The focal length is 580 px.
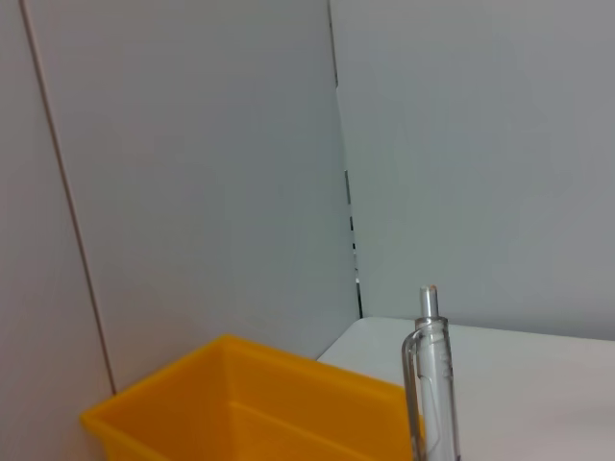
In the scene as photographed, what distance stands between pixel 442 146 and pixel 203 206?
1.033 ft

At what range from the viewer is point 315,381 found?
1.423ft

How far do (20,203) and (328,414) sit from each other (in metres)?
0.26

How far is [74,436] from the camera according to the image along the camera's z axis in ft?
1.34

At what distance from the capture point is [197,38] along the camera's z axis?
49.6 centimetres

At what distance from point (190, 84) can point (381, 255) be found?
372 millimetres

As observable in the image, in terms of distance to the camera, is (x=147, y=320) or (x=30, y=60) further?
(x=147, y=320)

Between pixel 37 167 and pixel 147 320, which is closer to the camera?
pixel 37 167

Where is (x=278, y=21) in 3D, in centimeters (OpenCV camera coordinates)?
(-2.3, -21.5, 59.8)

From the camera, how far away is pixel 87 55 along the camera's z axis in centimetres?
40.3

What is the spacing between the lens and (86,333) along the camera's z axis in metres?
0.41

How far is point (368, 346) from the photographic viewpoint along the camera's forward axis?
717mm

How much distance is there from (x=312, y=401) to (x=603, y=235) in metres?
0.40

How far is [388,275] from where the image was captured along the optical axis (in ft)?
2.53

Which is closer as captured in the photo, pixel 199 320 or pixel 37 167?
pixel 37 167

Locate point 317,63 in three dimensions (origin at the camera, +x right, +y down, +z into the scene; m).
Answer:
(0.019, -0.193, 0.670)

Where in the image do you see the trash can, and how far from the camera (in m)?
(241, 404), 0.501 m

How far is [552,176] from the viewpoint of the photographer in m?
0.64

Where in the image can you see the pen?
(430, 385)
